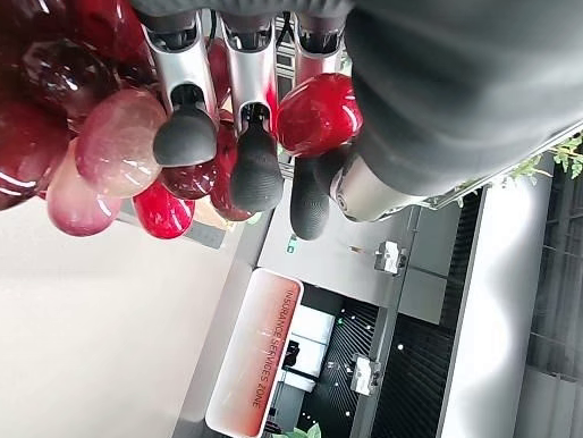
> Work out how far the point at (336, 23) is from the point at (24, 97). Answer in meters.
Best guess: 0.099 m.
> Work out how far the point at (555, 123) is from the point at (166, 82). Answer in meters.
Best guess: 0.093 m.
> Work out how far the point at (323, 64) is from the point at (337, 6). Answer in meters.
Best guess: 0.035 m.
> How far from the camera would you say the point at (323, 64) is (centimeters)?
I'd estimate 11.9 cm.
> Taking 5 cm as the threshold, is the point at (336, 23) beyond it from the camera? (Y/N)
Y
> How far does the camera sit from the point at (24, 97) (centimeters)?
Around 11.4 cm.
